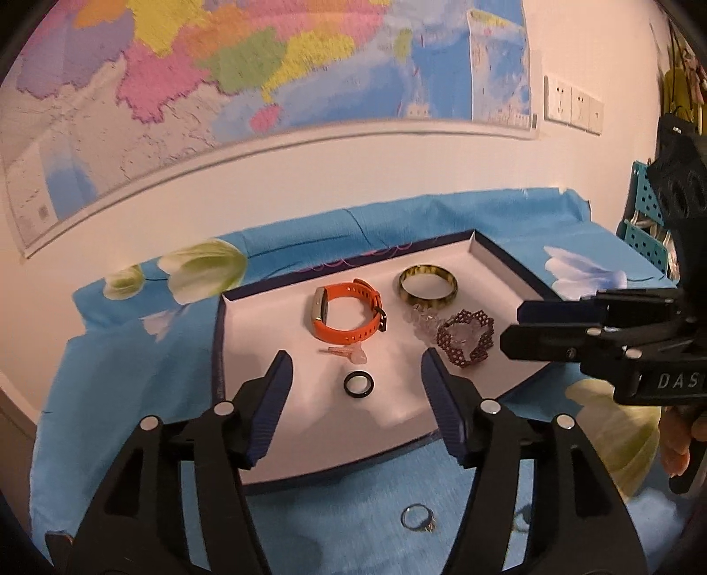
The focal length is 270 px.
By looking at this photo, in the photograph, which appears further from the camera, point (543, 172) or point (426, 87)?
point (543, 172)

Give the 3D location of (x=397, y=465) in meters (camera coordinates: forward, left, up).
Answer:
(0.143, -0.026, -0.114)

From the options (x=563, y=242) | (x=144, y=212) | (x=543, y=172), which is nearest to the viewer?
(x=144, y=212)

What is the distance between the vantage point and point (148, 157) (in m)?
0.228

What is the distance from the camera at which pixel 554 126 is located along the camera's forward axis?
13.34 inches

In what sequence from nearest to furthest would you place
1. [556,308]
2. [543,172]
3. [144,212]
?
[556,308]
[144,212]
[543,172]

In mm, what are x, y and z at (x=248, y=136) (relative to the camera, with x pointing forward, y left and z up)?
(260, 122, 170)

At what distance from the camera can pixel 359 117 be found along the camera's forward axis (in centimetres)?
28.2

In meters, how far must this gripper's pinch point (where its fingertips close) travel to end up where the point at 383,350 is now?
0.091

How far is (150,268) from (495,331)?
1.353ft

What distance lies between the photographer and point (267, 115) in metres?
0.252

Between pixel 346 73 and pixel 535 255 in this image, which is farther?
pixel 535 255

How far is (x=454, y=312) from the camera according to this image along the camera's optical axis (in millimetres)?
242

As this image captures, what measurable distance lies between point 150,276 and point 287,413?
275mm

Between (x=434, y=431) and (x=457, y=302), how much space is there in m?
0.149

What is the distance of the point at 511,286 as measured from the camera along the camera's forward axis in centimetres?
26.4

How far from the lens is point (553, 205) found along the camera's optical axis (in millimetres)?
412

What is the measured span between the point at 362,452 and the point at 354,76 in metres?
0.362

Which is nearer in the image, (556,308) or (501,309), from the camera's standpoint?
(556,308)

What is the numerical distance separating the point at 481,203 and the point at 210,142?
0.382m

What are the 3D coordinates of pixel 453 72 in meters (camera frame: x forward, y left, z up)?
(0.264, -0.130, 0.283)

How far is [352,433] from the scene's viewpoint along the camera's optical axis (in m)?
0.163

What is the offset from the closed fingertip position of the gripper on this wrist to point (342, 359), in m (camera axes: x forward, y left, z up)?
(0.082, 0.010, -0.025)

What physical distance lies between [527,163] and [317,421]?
496 mm

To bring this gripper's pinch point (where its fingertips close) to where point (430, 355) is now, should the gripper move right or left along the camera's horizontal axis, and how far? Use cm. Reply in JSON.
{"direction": "right", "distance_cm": 3.2}

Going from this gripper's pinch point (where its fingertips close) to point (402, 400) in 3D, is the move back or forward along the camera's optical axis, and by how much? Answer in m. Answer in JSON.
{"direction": "forward", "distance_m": 0.050}

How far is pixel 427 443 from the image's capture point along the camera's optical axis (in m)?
0.149
